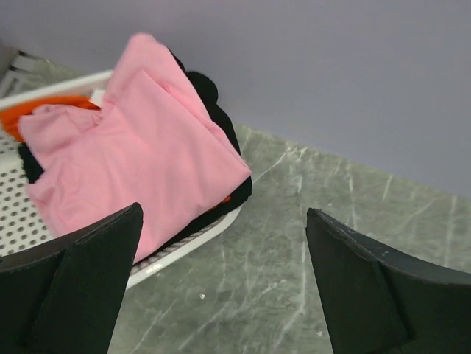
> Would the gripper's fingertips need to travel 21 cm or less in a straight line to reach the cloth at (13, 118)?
No
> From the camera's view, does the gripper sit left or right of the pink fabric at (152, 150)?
right
